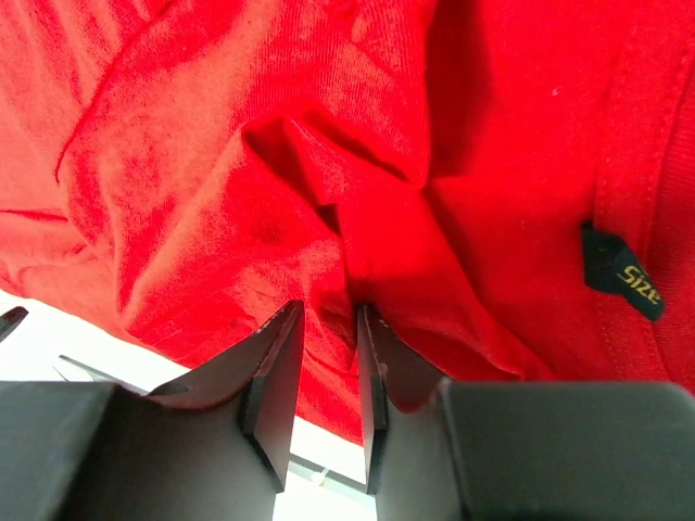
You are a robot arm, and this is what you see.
Quick one: depth of point (449, 168)? Use inches. Roughly is fine. Leave out the unit.
4
Let me check the distance from point (449, 168) to point (275, 477). Use inches. Roughly is fine. Leave out the unit.
3
What's the camera-distance offset of point (59, 328) beyond point (594, 26)? Use inches. Roughly is fine. Leave out the unit.
19
From this vantage point, how far off is point (275, 477)? Use inches. Roughly is fine. Leave out the unit.
4
Compute the norm of the vector from point (59, 328) to point (594, 26). Use inches. Roughly is fine. Leave out the unit.
25
What's the range from the camera to point (352, 284)? Use inches. Roughly is fine. Leave out the unit.
5
Please give distance of point (352, 284) from point (159, 15). Use inches. Roughly is fine. Leave out the unit.
4
